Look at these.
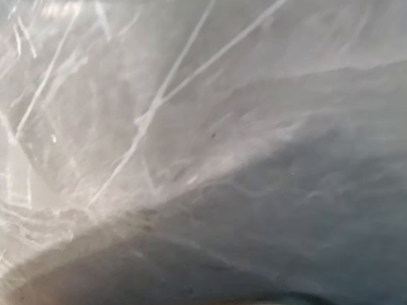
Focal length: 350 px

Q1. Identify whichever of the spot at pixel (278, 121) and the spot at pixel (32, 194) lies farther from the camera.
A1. Farther: the spot at pixel (32, 194)

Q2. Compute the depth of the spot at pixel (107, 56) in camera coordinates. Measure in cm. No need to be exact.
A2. About 11 cm from the camera.

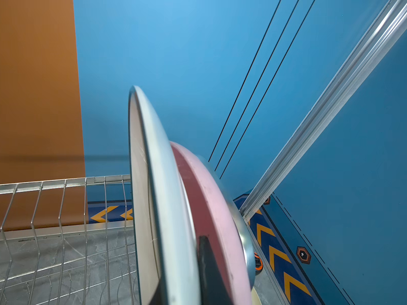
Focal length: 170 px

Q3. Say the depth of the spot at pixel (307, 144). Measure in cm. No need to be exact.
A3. About 55 cm from the camera.

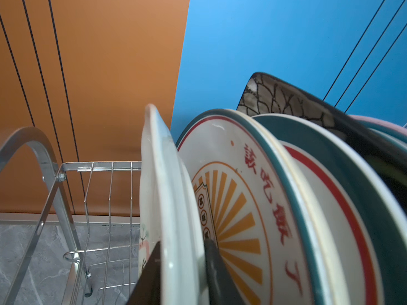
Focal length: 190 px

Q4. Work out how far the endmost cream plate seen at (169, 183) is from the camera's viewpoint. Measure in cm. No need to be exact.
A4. 9 cm or so.

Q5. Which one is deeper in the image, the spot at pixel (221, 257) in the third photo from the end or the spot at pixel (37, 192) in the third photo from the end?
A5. The spot at pixel (37, 192) in the third photo from the end lies farther out.

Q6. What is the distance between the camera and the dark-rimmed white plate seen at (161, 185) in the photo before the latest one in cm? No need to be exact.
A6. Roughly 7 cm.

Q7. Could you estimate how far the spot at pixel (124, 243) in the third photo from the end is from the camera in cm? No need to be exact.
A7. Around 14 cm.

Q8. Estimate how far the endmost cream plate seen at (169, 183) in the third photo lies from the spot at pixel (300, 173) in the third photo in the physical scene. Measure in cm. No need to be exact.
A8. roughly 5 cm

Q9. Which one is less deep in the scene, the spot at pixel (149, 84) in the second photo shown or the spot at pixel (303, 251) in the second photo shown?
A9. The spot at pixel (149, 84) in the second photo shown, by the look of it.

